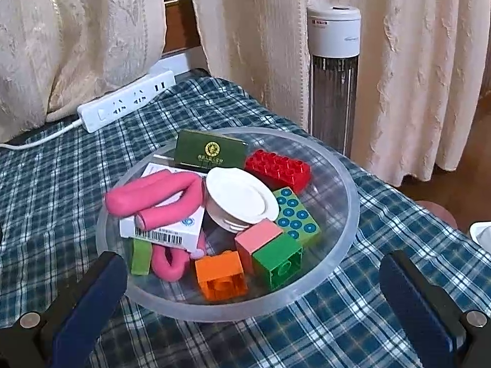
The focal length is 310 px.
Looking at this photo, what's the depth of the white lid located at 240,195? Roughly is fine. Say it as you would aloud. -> two hundred forty-seven millimetres
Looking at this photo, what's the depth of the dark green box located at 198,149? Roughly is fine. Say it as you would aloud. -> two hundred seventy-one millimetres
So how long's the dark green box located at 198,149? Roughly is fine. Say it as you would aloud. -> sixty-three millimetres
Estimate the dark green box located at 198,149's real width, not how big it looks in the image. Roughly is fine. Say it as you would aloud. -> thirty-three millimetres
